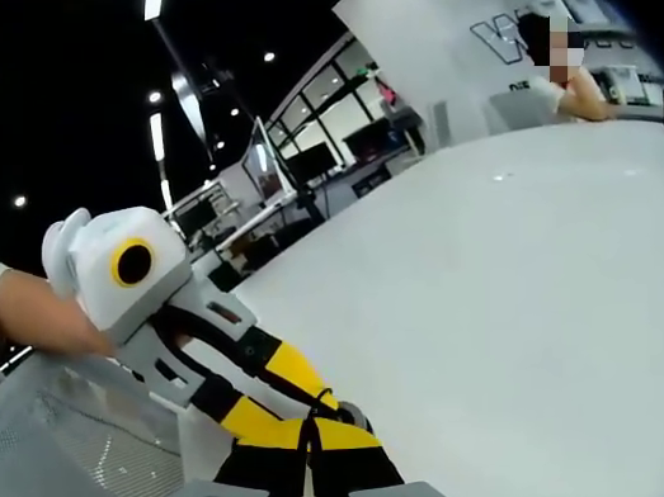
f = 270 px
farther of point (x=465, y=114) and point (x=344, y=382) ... Point (x=465, y=114).
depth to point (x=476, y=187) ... 0.398 meters.
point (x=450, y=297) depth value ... 0.201 meters.
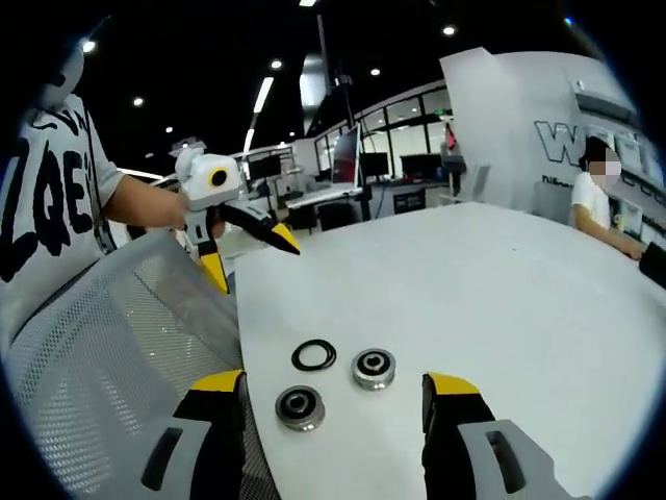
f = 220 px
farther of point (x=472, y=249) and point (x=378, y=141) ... Point (x=378, y=141).
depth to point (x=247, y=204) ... 0.280 meters.
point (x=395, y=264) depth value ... 0.416 meters.
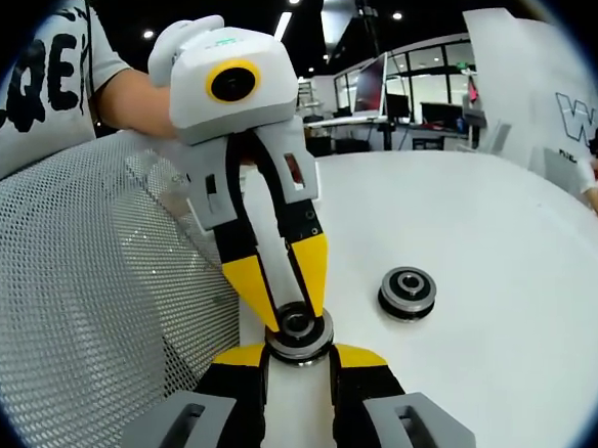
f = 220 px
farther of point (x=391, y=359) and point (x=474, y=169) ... Point (x=474, y=169).
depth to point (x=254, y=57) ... 0.079 meters.
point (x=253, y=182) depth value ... 0.461 meters.
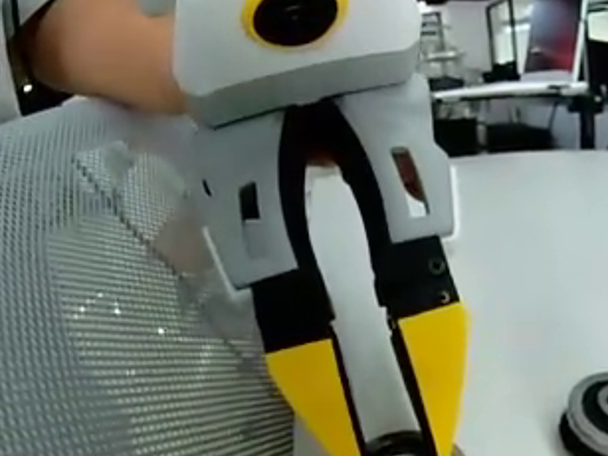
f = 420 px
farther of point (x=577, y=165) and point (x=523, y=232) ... Point (x=577, y=165).
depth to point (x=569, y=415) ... 0.111 meters.
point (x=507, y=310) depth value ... 0.204 meters.
